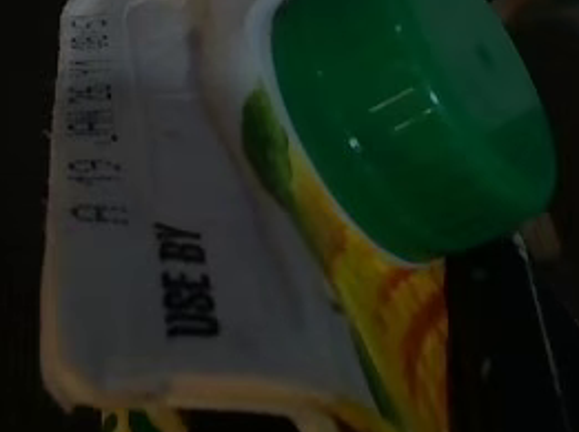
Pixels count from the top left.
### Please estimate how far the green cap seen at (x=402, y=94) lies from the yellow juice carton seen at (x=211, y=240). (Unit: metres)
0.018

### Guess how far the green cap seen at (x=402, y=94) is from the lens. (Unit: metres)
0.066

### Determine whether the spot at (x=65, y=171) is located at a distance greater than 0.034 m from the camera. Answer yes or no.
Yes.

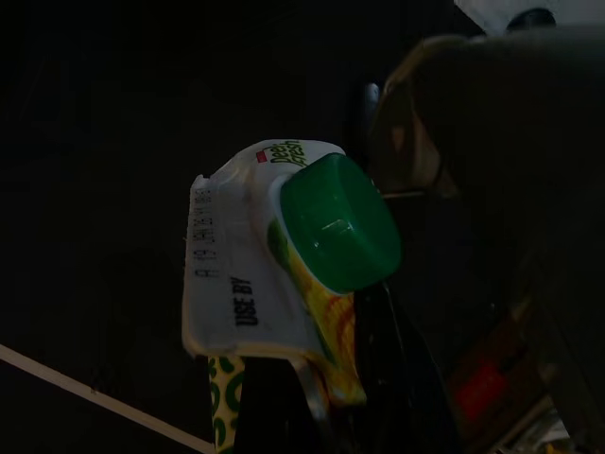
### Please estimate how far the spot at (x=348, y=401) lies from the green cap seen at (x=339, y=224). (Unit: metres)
0.029

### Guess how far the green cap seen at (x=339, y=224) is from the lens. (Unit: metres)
0.065

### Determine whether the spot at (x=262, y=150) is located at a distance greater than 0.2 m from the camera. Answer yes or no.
No.

